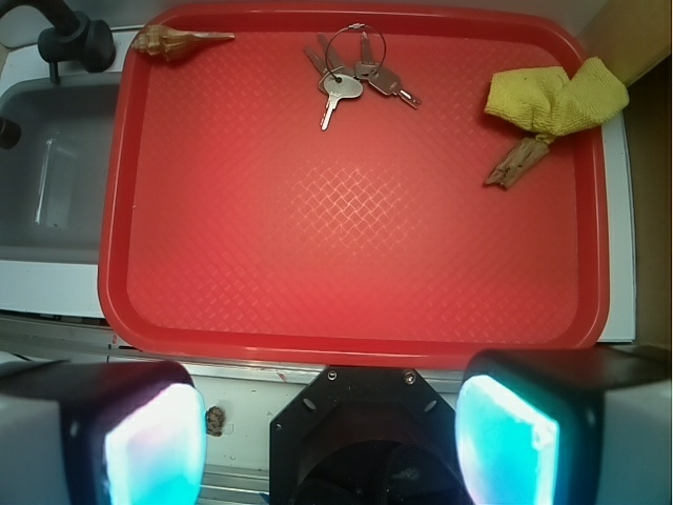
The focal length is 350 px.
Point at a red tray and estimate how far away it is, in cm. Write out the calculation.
Location: (347, 273)
Endpoints: (110, 175), (605, 193)
Size in pixels = √((605 - 110)² + (193 - 175)²) = 495 px
Real size ≈ 40.9 cm
Depth = focal length × real size / size in pixels = 350 × 40.9 / 495 = 28.9 cm
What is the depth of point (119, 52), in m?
0.318
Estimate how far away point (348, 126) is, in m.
0.290
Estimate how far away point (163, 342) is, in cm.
26.8
